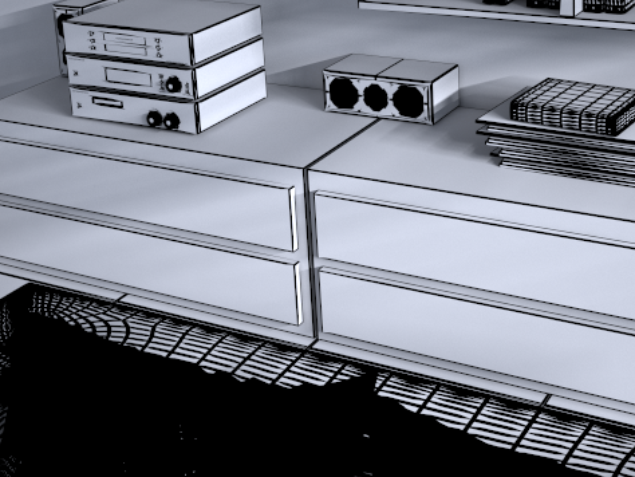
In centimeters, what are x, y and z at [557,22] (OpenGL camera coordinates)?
(55, 49, -265)

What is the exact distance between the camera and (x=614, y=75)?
2.93 metres

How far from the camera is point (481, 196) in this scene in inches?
103

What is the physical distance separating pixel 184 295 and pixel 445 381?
0.75 metres

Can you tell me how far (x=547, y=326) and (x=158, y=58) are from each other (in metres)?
1.20

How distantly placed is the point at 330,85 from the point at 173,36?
1.47ft

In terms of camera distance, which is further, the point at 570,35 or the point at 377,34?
the point at 377,34

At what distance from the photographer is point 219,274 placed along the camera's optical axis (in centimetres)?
308

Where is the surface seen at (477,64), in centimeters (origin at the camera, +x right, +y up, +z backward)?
(43, 46, -311)

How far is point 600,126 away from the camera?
8.52 feet

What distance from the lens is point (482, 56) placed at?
10.1 ft

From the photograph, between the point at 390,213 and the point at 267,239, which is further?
the point at 267,239

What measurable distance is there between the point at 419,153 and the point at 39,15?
1.61 meters

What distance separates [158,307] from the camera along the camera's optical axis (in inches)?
127

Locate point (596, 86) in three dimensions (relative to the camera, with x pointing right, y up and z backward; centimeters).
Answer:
(66, 35, -277)

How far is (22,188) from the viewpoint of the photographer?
334 centimetres

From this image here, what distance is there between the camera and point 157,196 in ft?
10.1

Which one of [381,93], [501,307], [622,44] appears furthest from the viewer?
[381,93]

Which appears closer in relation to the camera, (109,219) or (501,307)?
(501,307)

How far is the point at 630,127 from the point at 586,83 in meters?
0.20

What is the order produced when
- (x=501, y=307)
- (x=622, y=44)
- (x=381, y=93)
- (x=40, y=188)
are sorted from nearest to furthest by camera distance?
(x=501, y=307) < (x=622, y=44) < (x=381, y=93) < (x=40, y=188)

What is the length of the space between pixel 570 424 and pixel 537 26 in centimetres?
155

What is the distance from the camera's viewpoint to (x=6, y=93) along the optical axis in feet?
13.4
